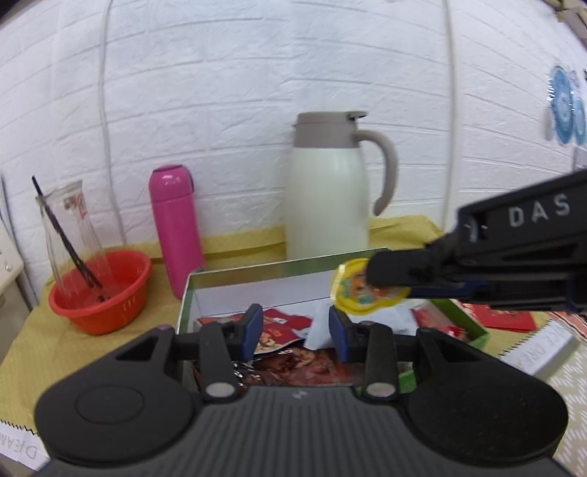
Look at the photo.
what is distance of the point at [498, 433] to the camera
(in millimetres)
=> Looking through the camera, the point at [498, 433] is about 35 mm away.
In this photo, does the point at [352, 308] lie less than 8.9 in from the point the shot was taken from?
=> yes
